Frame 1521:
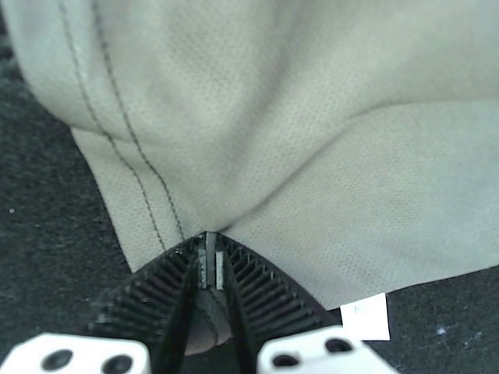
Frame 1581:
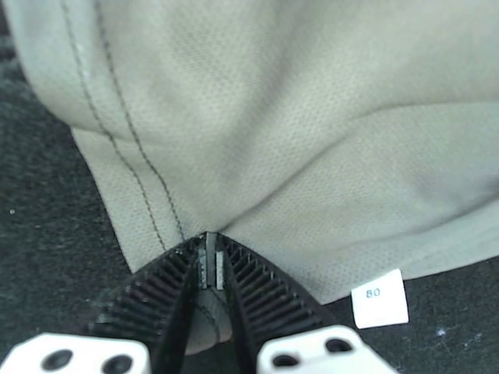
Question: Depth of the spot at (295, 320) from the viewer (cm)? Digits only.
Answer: 9.5

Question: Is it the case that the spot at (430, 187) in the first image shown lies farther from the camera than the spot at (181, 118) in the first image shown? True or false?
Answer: True.

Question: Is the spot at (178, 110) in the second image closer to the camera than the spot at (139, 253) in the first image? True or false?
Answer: True.

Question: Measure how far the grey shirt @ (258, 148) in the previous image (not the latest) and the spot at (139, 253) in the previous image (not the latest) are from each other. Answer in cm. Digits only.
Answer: 6.6

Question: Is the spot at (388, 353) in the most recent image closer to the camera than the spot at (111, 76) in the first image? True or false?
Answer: False.

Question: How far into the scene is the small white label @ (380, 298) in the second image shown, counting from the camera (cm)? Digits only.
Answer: 14.4

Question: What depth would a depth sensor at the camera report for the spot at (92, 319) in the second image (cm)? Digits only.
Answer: 9.2

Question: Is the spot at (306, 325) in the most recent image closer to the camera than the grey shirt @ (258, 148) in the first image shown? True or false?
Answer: True.

